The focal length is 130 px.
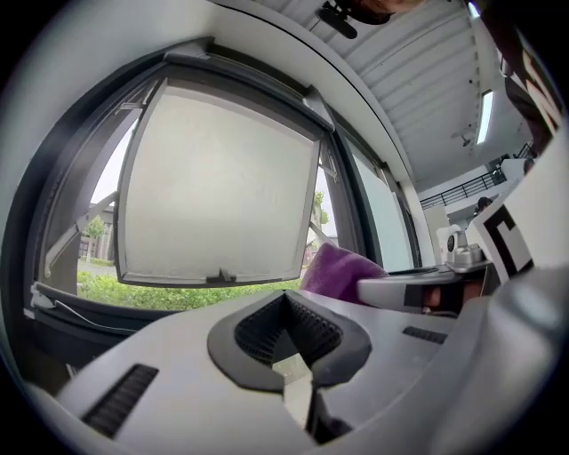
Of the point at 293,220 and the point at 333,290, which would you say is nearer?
the point at 333,290

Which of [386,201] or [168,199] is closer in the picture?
[168,199]

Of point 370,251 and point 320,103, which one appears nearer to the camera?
point 370,251

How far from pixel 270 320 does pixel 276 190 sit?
1.762 ft

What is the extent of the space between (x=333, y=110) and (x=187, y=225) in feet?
5.038

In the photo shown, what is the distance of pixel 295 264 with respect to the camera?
66.6 cm

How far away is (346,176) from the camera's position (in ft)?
1.658

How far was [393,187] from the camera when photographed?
5.358 feet

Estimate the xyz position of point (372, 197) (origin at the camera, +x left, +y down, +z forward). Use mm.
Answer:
(-706, -226, 953)

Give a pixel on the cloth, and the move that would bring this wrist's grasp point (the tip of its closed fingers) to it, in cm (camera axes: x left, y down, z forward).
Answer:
[342,269], offset (-5.8, -0.4, 3.0)

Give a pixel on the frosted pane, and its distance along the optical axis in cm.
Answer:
(217, 191), 44.4 cm

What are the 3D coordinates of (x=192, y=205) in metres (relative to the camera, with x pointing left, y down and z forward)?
(0.312, -0.069, 0.404)

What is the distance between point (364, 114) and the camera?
3.385 feet

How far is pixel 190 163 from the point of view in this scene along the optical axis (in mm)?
380

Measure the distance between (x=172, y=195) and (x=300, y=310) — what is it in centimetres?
49.8

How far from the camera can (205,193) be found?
0.423m

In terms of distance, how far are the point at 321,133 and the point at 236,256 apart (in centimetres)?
70.7

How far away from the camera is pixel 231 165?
457 millimetres

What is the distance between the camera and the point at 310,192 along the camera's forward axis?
0.657 meters
